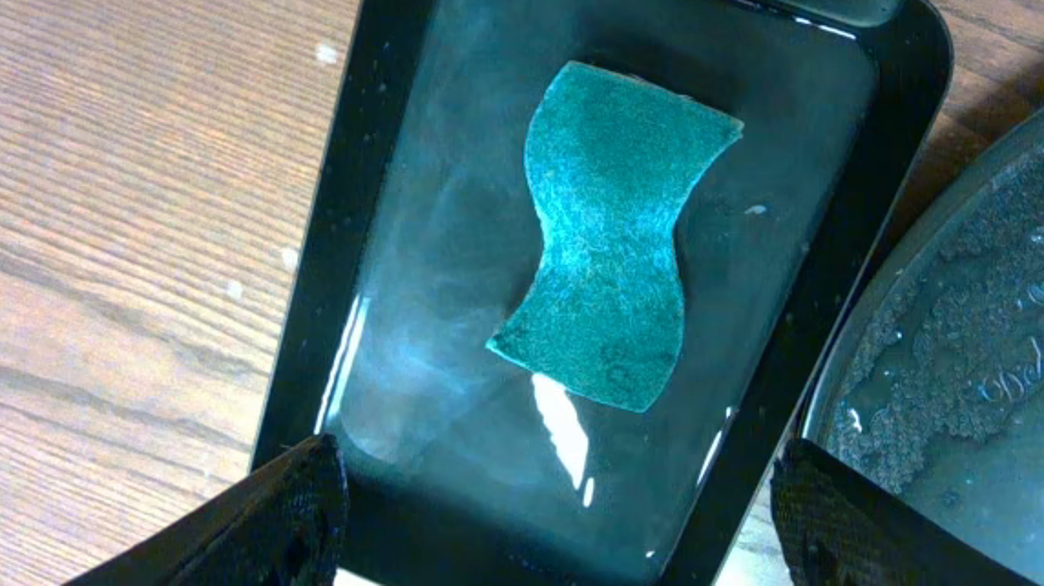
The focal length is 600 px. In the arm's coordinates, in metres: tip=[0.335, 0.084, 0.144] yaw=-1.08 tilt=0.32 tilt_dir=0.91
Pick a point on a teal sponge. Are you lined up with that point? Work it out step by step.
Teal sponge: at (625, 141)
Where the gripper would land: (603, 297)
Offset right in the image ≈ 0.007 m
Offset up in the image ≈ 0.055 m
Image right, in the arm's axes = (cos(yaw), sin(yaw)) = (cos(-1.08), sin(-1.08)) = (0.471, -0.882)
Image up, in the arm's axes = (-sin(yaw), cos(yaw)) = (0.882, 0.471)
Move = offset right · image right + offset up · image up = 0.007 · (0.471, -0.882) + 0.055 · (0.882, 0.471) = (0.052, 0.020) m
Target = tip + move = (0.335, 0.084) + (0.052, 0.020) = (0.387, 0.104) m
Length of the move = √(0.052² + 0.020²) = 0.056 m
Lined up (within 0.02 m)? 0.056 ≥ 0.02, so no
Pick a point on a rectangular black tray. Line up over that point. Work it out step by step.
Rectangular black tray: at (524, 486)
Where the gripper would land: (603, 297)
Offset right in the image ≈ -0.035 m
Offset up in the image ≈ -0.097 m
Image right, in the arm's axes = (cos(yaw), sin(yaw)) = (cos(-1.08), sin(-1.08)) = (0.471, -0.882)
Image up, in the arm's axes = (-sin(yaw), cos(yaw)) = (0.882, 0.471)
Move = offset right · image right + offset up · image up = -0.035 · (0.471, -0.882) + (-0.097) · (0.882, 0.471) = (-0.102, -0.015) m
Target = tip + move = (0.335, 0.084) + (-0.102, -0.015) = (0.233, 0.069) m
Length of the move = √((-0.102)² + (-0.015)²) = 0.103 m
Lined up before the move (within 0.02 m)? 0.103 ≥ 0.02, so no
